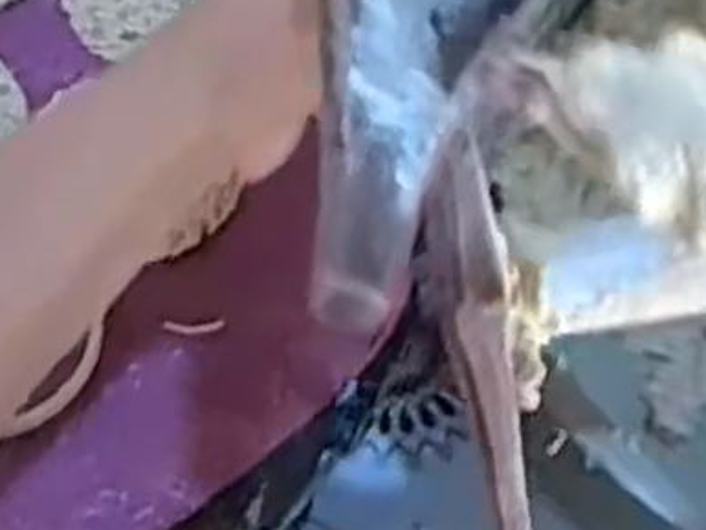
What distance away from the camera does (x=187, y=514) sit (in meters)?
0.48

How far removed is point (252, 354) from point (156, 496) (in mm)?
62

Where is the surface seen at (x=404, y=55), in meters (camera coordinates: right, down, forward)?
(0.010, -0.046, 0.313)

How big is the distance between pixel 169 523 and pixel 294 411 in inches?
2.32

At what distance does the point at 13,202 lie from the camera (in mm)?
363

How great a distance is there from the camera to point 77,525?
1.538 feet

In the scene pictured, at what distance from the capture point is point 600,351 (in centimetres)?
74.4

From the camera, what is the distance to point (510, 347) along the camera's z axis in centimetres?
41.8

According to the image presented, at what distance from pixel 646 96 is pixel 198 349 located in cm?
23.4

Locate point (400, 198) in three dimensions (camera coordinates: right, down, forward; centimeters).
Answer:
(0.9, -1.3, 28.7)

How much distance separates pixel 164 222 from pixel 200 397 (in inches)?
4.92

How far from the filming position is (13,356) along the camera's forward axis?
373 mm

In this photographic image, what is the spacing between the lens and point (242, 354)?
19.74 inches

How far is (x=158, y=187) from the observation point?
14.79 inches

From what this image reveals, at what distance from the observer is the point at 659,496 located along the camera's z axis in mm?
531

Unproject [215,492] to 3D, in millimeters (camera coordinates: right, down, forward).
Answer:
(-48, 79, 479)
